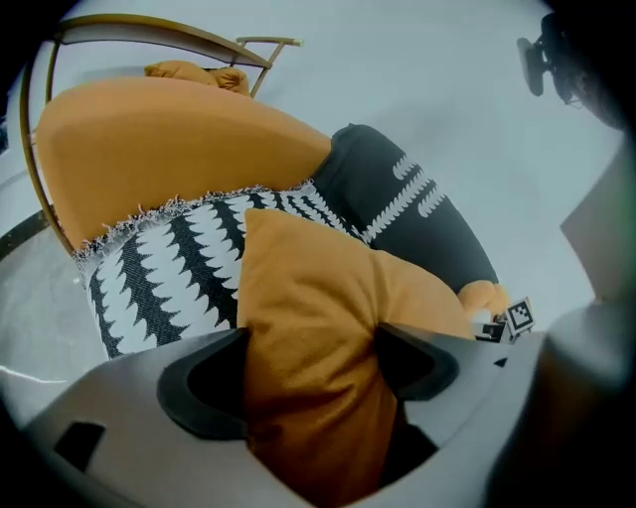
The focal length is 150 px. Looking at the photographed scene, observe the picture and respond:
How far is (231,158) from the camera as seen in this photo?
0.198m

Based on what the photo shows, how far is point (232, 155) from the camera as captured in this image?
195 millimetres

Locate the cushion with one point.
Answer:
[318, 289]

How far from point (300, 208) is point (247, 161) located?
0.492 ft

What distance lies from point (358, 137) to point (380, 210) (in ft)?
0.699

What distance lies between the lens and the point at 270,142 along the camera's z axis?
0.728 ft

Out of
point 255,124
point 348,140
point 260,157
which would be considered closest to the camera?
point 255,124

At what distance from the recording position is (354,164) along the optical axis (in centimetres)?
36.3

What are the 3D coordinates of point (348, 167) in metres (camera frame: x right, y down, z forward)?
(0.097, -0.245, 0.370)

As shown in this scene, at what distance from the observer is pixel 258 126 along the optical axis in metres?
0.187

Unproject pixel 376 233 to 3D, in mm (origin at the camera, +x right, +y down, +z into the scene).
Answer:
(184, -64, 413)

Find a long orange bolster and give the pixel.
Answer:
(170, 150)

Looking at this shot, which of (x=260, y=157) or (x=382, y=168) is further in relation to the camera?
(x=382, y=168)

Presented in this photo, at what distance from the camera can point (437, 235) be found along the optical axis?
0.353m

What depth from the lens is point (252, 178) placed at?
0.256m

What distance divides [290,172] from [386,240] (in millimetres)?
318

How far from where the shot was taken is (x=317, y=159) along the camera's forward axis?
1.108 feet

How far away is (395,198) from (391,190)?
25mm

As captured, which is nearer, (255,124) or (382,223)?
(255,124)
